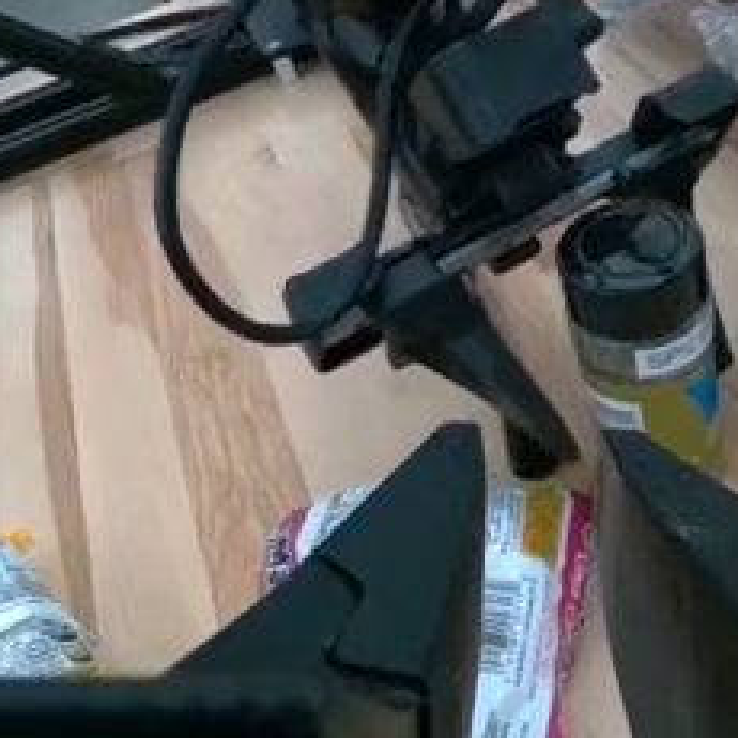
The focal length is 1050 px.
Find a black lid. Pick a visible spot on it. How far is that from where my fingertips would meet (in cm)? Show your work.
Where the fingertips would meet: at (549, 471), depth ≈ 10.9 cm
Black lid: at (633, 239), depth ≈ 31.2 cm
Ahead = object depth - fingertip depth = 31.2 - 10.9 = 20.3 cm
Right of the fingertips ≈ 4.5 cm
Down from the fingertips ≈ -3.5 cm
Total distance = sqrt(ahead^2 + right^2 + down^2) = sqrt(20.3^2 + 4.5^2 + (-3.5)^2) = 21.1 cm
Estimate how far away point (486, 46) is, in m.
0.32
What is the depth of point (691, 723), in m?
0.08
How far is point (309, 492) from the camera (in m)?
0.41
